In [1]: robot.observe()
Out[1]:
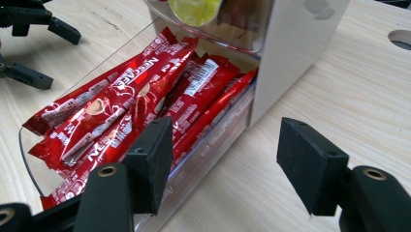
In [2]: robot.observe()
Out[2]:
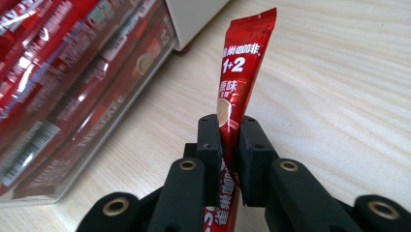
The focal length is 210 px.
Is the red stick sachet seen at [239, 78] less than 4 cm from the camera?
nope
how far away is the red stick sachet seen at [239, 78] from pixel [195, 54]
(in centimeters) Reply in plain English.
Roughly 9.7 cm.
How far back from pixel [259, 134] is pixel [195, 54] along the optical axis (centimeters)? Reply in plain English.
My estimate is 9.4 cm.
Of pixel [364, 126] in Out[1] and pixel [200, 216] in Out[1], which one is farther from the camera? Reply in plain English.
My answer is pixel [364, 126] in Out[1].
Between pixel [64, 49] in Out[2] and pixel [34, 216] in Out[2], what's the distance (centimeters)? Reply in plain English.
My estimate is 11.0 cm.
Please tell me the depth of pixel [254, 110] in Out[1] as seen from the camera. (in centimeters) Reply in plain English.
It's about 17.7 cm away.
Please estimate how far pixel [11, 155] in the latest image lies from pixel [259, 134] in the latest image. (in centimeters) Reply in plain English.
It's about 11.1 cm.
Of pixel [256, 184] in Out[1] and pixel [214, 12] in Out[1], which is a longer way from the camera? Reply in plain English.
Pixel [256, 184] in Out[1] sits farther back.
